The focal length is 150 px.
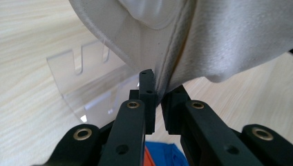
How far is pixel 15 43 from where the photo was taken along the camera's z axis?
225mm

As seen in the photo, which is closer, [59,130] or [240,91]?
[59,130]

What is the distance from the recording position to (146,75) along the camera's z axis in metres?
0.105

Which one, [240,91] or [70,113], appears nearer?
[70,113]

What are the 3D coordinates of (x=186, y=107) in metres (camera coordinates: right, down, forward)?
(0.021, 0.012, 0.076)

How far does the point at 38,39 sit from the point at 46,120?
0.143 m

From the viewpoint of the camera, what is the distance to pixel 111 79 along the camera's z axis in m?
0.225

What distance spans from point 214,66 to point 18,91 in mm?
221

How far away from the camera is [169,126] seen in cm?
8.8

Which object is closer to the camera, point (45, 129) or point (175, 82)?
point (175, 82)

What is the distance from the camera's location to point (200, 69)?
0.078 meters

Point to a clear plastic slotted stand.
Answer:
(86,83)

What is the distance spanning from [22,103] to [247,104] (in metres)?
0.337

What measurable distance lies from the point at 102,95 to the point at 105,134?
14.5 centimetres

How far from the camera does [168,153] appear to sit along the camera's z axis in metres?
0.173

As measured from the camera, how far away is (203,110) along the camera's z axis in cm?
7.4

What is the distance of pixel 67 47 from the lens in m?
0.244

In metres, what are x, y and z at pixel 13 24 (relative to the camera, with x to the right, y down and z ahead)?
(-0.220, -0.097, 0.246)
